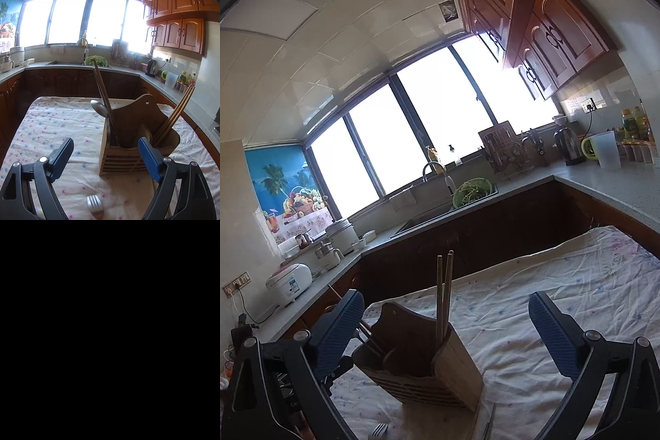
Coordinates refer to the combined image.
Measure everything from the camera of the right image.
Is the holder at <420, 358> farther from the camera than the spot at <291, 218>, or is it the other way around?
spot at <291, 218>

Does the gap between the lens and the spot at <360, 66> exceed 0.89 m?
Yes

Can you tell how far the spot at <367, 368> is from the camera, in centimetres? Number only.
22

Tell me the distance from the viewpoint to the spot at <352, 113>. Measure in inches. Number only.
77

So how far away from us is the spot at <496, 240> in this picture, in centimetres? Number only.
123

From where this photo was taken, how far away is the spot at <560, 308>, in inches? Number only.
12

